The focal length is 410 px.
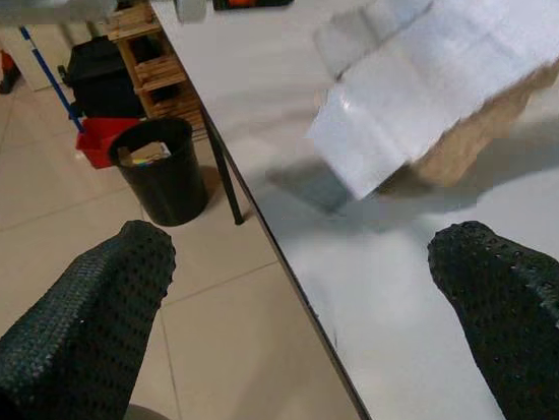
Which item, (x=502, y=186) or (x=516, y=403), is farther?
(x=502, y=186)

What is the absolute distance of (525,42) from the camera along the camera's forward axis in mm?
172

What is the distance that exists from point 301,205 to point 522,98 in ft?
0.382

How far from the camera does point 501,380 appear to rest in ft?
0.243

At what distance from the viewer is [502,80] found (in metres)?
0.175

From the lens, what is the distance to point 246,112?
0.284 metres

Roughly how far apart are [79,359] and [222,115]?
9.42 inches

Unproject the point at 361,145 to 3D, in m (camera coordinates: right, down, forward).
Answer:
(0.038, -0.030, 0.190)

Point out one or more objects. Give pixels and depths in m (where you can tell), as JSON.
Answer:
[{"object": "red container", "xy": [99, 142]}, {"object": "black rubbish bin", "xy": [164, 167]}, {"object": "cardboard", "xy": [454, 60], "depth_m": 0.181}, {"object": "wooden rack", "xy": [145, 60]}]

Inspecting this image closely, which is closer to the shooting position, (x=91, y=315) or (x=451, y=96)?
(x=91, y=315)

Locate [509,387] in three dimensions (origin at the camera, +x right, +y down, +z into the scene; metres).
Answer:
(0.040, 0.031, 0.072)

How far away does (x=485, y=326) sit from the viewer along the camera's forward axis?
0.261 feet

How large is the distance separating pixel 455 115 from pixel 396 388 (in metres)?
0.118

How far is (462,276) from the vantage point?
8.9cm

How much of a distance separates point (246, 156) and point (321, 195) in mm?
59

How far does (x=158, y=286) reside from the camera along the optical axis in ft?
0.299

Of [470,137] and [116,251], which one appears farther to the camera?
[470,137]

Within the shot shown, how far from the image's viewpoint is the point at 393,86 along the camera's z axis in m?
0.185
